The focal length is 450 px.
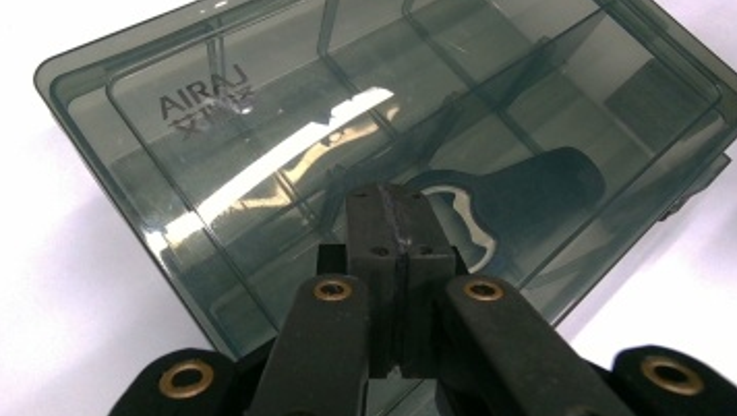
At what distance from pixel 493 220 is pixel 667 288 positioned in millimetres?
80

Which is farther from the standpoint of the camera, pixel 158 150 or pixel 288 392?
pixel 158 150

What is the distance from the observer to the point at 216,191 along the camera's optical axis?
15.7 cm

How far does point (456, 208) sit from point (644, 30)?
10.7cm

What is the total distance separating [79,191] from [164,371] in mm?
115

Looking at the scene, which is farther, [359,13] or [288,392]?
[359,13]

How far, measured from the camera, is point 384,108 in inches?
7.41

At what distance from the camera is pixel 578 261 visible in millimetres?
171

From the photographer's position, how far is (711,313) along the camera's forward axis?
18.0 cm

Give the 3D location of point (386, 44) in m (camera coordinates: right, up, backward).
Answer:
(0.008, 0.073, -0.203)

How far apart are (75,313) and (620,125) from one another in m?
0.230

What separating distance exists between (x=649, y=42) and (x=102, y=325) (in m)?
0.225

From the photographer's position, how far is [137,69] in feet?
0.430

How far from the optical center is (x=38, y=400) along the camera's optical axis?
0.397 ft

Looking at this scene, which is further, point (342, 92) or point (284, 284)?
point (342, 92)

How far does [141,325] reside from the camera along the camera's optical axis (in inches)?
5.31

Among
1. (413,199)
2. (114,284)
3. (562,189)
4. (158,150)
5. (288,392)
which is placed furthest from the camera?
(562,189)

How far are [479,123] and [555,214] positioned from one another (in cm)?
5.0

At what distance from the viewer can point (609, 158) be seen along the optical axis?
20.1 cm

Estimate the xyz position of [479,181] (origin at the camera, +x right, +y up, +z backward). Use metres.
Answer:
(0.042, 0.010, -0.174)

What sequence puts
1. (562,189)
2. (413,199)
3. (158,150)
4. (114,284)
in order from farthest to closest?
(562,189) > (158,150) > (114,284) > (413,199)

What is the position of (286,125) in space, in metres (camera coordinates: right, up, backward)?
(-0.032, 0.032, -0.175)

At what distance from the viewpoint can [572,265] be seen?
6.68 inches
